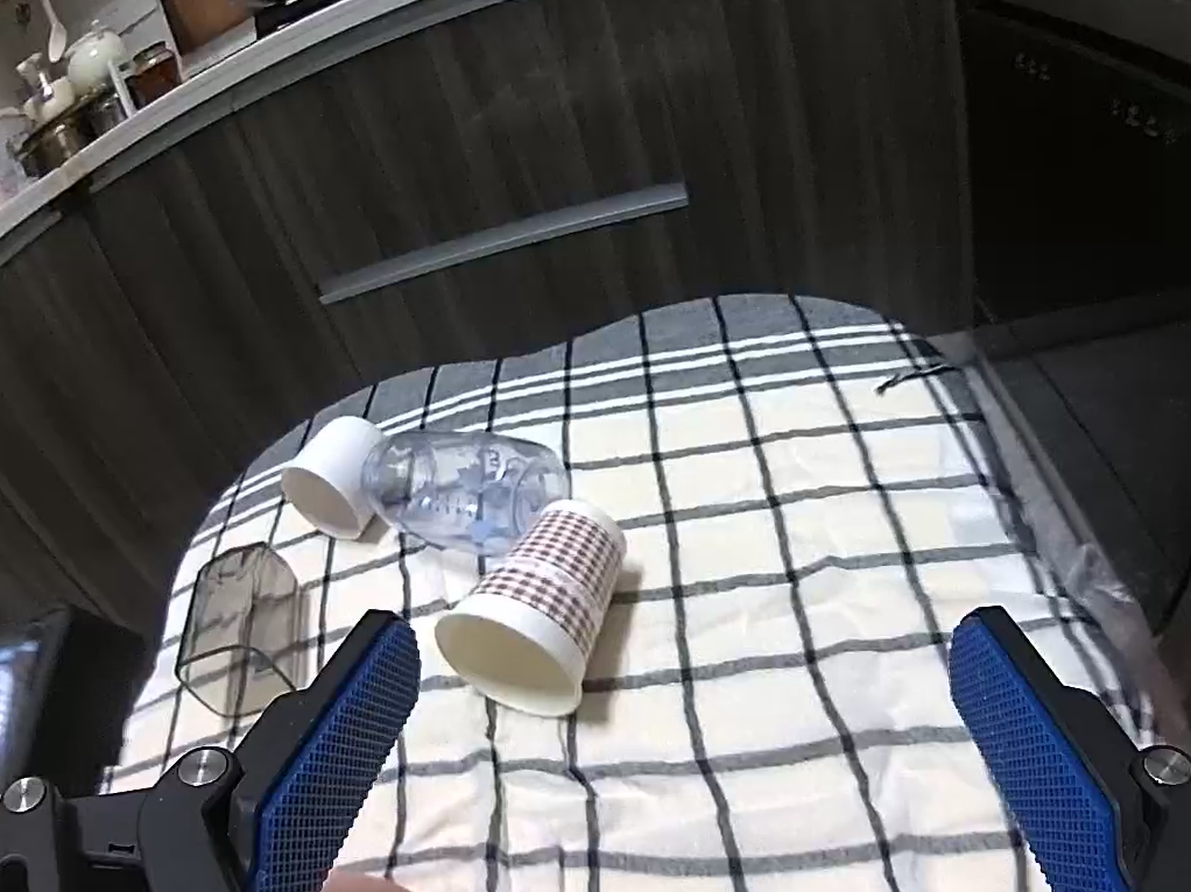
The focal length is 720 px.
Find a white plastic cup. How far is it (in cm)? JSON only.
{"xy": [527, 625], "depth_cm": 28.9}
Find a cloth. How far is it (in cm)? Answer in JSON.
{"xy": [753, 889], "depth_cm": 23.7}
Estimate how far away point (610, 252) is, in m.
1.022
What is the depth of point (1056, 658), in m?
0.280
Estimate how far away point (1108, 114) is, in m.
0.521
